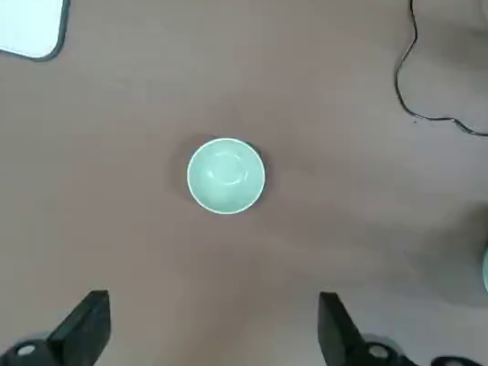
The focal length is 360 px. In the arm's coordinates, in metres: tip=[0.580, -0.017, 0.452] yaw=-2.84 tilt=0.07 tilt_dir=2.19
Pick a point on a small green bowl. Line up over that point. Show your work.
Small green bowl: pixel (226, 174)
Going straight down, the gripper lands at: (228, 162)
Gap right in the picture ≈ -0.004 m
Gap up in the picture ≈ -0.020 m
Picture right, in the arm's axes = (cos(yaw), sin(yaw)) = (cos(-2.84), sin(-2.84)) = (-0.955, -0.297)
Picture up, in the arm's axes = (-sin(yaw), cos(yaw)) = (0.297, -0.955)
Move = gap right × picture right + gap up × picture up = -0.004 × (-0.955, -0.297) + (-0.020) × (0.297, -0.955) = (-0.002, 0.020) m
Goal = tip + move = (0.580, -0.017) + (-0.002, 0.020) = (0.578, 0.003) m
Length of the move = √((-0.002)² + 0.020²) = 0.02010 m
Already lined up (within 0.02 m)? 0.02010 ≥ 0.02, so no
